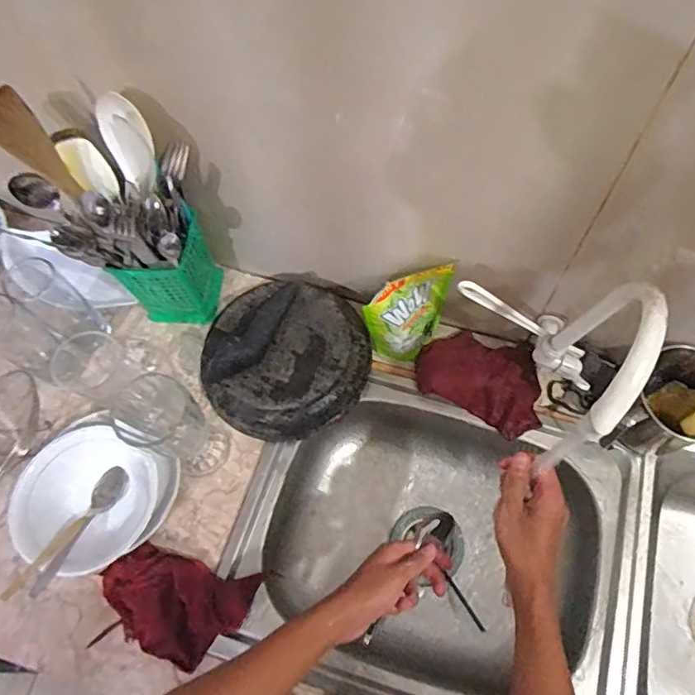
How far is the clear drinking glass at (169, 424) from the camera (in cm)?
65.4
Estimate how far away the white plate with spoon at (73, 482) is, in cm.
67.5
